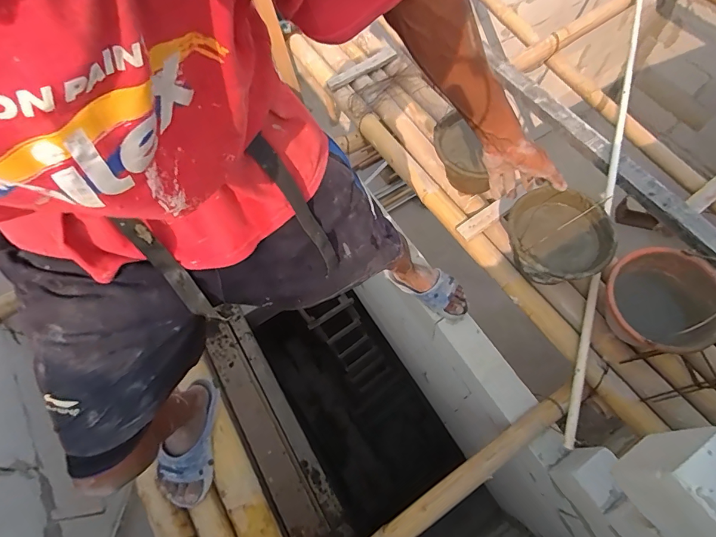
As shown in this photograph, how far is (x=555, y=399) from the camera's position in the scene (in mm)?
971

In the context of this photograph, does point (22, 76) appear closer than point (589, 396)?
Yes

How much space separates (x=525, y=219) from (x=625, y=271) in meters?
0.289

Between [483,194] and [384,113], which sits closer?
[483,194]

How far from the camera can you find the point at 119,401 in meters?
0.509

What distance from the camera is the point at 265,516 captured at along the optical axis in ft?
2.995

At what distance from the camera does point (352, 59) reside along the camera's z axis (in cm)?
149.5

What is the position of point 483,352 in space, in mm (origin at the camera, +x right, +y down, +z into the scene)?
(355, 233, 1098)

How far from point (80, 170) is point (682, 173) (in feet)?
5.094

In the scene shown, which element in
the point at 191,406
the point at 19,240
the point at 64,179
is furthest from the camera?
the point at 191,406

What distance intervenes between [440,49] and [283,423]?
237.7 cm

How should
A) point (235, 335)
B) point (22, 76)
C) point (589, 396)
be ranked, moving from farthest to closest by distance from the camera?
1. point (235, 335)
2. point (589, 396)
3. point (22, 76)

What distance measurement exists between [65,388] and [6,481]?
78.4 cm

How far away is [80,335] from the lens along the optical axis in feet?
1.569

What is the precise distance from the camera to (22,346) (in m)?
1.289

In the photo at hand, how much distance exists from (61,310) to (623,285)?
1089 mm

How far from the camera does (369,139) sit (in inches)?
52.27

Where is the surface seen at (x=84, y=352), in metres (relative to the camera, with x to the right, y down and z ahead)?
(-0.299, 0.093, 0.479)

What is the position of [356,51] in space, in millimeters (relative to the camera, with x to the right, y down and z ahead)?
(2, -801, 1493)

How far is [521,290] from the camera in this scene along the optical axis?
3.382ft

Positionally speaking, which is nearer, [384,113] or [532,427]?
[532,427]

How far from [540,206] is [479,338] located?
1.299 feet

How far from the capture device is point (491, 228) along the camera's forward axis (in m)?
1.122
